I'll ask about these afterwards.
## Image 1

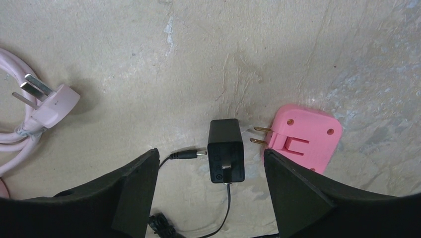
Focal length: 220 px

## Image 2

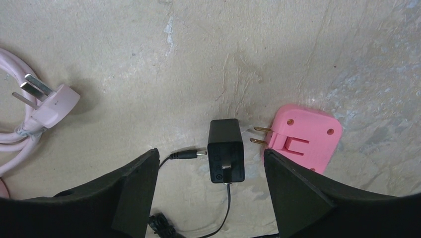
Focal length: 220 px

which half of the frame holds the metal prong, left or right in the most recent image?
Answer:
Left.
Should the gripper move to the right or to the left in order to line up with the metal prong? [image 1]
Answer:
Left.
